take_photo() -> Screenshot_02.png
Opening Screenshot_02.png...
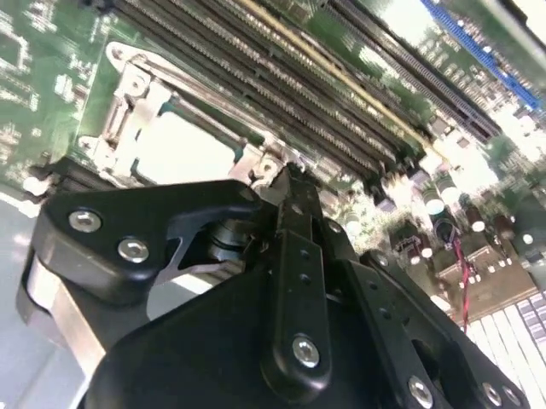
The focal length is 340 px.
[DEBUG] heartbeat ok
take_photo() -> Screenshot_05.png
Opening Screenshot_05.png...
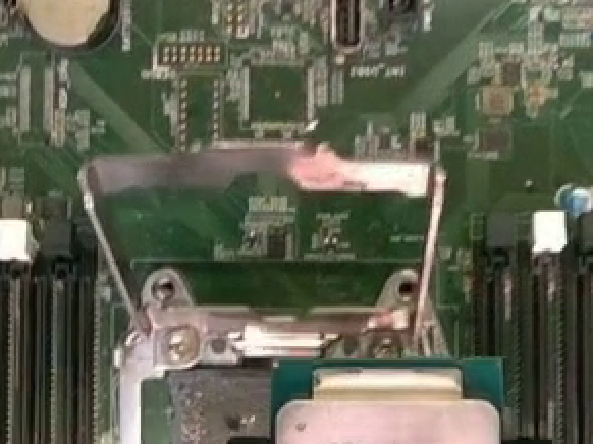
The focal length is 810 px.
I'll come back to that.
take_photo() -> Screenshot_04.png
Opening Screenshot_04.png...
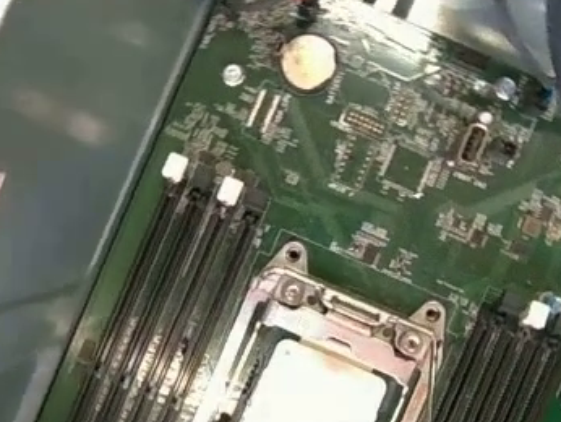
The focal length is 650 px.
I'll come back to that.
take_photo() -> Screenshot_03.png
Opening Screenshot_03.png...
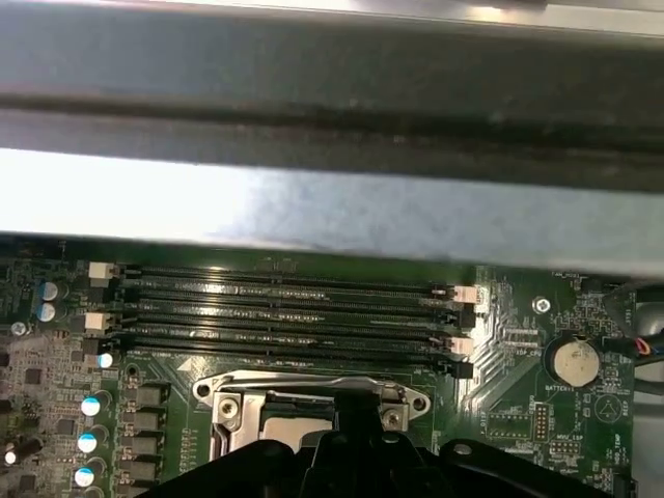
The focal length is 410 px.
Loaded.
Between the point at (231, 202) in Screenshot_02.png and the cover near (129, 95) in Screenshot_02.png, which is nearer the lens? The point at (231, 202) in Screenshot_02.png is closer to the camera.
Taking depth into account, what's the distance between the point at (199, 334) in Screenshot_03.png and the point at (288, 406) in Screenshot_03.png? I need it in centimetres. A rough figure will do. I'd say 5 cm.
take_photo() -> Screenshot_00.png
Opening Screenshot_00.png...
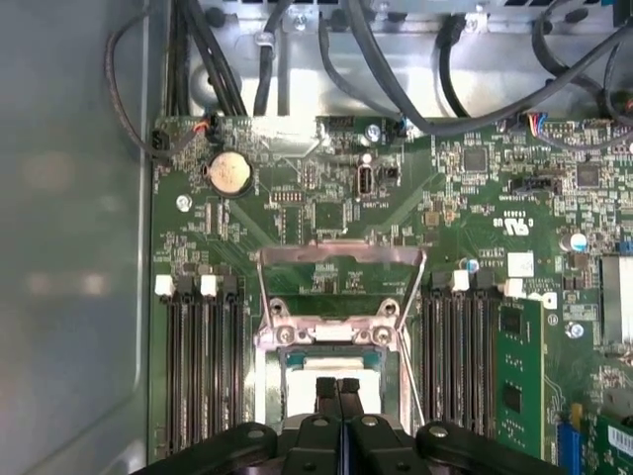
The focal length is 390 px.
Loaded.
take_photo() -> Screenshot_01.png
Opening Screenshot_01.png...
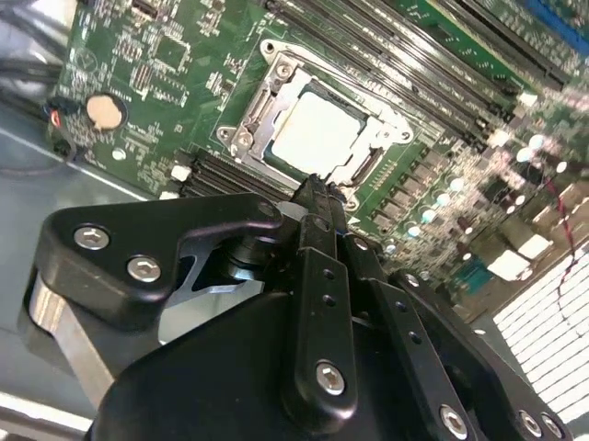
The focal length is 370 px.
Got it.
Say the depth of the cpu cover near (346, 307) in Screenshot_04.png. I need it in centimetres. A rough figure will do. I'd say 23 cm.
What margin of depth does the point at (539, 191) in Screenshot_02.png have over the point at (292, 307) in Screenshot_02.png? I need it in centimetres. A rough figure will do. Around 9 cm, I think.
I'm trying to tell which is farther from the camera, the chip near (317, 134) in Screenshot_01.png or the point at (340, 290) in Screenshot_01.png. Looks like the chip near (317, 134) in Screenshot_01.png.
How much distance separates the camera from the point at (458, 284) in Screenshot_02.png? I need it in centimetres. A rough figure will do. The depth is 19 cm.
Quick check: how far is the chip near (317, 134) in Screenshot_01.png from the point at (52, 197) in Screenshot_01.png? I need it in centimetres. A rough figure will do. Straight line: 15 cm.
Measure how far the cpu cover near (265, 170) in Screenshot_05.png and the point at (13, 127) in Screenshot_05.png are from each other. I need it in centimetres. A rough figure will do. roughly 6 cm
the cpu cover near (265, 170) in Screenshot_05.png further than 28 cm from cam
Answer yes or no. no
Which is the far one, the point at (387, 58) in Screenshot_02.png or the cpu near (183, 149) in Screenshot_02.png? The cpu near (183, 149) in Screenshot_02.png is the more distant one.
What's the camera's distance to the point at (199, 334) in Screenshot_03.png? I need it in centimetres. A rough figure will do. It's roughly 18 cm from the lens.
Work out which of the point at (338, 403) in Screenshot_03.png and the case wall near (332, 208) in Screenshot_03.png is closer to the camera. The case wall near (332, 208) in Screenshot_03.png, I think.
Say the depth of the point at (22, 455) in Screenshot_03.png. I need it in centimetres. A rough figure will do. 17 cm or so.
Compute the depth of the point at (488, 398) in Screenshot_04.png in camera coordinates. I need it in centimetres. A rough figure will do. It's roughly 23 cm from the lens.
